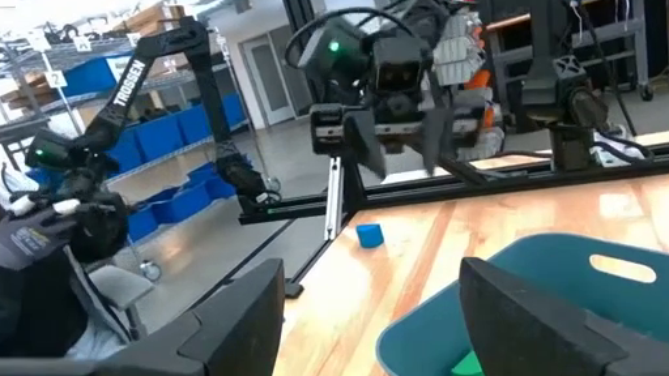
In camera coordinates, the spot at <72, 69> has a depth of 2.73 m.
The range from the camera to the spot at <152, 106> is 3.53 m.
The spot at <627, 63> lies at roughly 3.24 m from the camera.
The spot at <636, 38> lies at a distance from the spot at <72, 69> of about 3.96 m.
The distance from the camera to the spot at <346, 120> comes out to 0.44 m.
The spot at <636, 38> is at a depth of 3.15 m.
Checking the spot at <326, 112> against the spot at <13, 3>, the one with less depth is the spot at <326, 112>.
